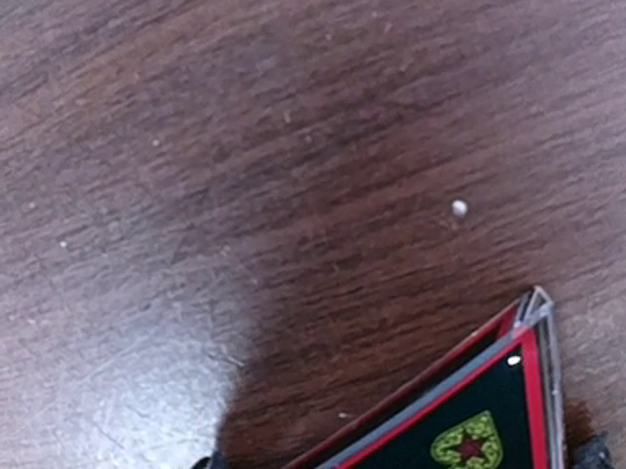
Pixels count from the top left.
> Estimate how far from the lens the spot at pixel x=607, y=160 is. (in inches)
Approximately 3.1 in.
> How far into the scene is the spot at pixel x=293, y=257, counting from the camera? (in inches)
Around 3.5 in.
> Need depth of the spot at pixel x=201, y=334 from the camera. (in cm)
About 9.4 cm from the camera.
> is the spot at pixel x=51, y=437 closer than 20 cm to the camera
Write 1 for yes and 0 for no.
1
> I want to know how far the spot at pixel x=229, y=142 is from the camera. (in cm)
Around 8.6 cm.
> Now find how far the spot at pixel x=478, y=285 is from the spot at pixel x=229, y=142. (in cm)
Straight line: 4.5 cm.
